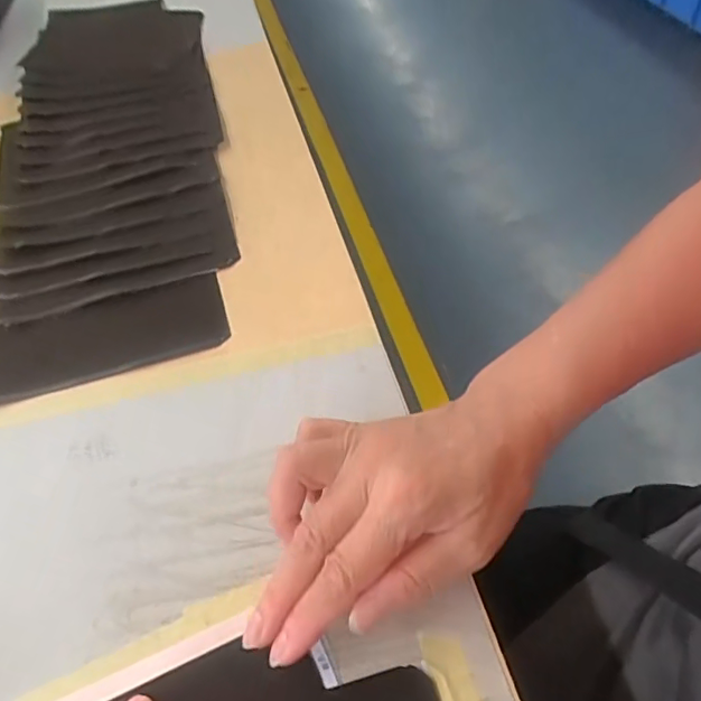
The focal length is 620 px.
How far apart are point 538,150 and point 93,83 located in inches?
54.68

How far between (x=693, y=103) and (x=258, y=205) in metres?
1.628

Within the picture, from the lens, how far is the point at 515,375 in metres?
0.320

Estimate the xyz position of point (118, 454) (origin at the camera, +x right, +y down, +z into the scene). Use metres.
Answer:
(-0.134, 0.060, 0.353)

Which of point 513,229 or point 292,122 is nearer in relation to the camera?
point 292,122

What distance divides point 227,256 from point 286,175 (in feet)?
0.342

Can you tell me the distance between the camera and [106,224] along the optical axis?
46.1 centimetres

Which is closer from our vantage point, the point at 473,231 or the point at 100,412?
the point at 100,412

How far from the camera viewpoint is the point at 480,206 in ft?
5.303

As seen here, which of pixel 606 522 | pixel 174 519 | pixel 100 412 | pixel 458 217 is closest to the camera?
pixel 174 519

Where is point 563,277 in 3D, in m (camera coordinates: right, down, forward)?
(0.556, -0.191, 1.646)

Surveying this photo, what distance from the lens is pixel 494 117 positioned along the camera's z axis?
5.673ft

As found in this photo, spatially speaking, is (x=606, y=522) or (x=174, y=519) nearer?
(x=174, y=519)

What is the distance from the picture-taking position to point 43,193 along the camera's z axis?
1.583 feet

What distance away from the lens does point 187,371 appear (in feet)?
1.258

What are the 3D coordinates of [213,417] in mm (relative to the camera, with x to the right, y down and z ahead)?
(-81, 39, 364)

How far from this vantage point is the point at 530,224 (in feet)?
5.285

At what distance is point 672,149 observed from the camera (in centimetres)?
163.0

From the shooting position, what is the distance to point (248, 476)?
339 mm

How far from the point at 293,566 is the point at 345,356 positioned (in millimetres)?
147

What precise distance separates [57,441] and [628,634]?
1.199ft

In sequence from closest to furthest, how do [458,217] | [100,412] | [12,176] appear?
[100,412] → [12,176] → [458,217]

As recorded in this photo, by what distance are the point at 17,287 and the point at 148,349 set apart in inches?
4.54
